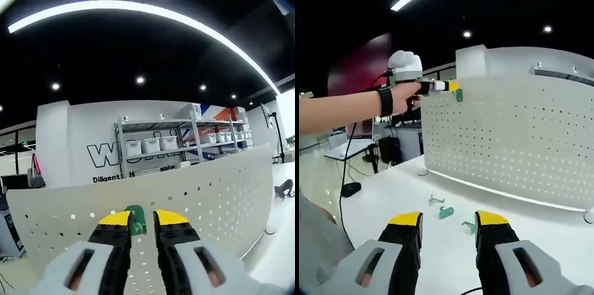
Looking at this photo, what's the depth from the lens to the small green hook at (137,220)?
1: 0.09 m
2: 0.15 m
2
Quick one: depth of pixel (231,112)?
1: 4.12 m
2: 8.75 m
1
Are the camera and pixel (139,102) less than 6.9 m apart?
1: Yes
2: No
1
